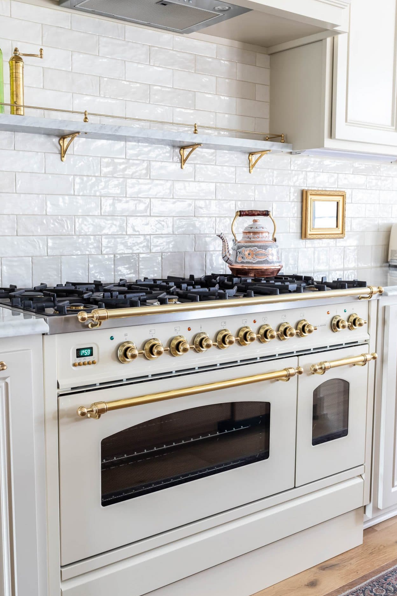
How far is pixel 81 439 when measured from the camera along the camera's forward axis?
1544mm

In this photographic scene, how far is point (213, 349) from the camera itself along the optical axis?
5.91ft

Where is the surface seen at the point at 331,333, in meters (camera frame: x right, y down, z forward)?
(0.46, 0.12, 2.14)

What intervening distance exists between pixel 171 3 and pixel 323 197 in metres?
1.26

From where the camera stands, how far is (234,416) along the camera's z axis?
1.89 metres

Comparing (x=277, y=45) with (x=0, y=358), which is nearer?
(x=0, y=358)

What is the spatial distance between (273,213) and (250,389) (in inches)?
44.9

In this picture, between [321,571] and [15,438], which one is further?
[321,571]

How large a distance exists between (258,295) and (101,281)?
69 cm

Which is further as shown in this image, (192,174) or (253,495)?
(192,174)

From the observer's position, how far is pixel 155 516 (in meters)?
1.71

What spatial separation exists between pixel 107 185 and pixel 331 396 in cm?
113

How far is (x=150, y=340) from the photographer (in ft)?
5.38

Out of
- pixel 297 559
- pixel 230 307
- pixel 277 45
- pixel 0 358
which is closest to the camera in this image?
pixel 0 358

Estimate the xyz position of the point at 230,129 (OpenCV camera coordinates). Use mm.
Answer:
(136, -721, 2632)

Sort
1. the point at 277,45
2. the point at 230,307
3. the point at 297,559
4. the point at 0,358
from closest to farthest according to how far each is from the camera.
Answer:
the point at 0,358
the point at 230,307
the point at 297,559
the point at 277,45

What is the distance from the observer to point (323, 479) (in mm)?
2180

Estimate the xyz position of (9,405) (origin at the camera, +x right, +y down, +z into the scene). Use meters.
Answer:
(-0.44, 0.25, 1.42)

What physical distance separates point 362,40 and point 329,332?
4.22 ft

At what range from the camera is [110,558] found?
64.0 inches

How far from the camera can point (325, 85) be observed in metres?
2.50

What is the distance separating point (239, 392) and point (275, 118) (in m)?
1.42

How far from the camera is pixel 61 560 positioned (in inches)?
60.8
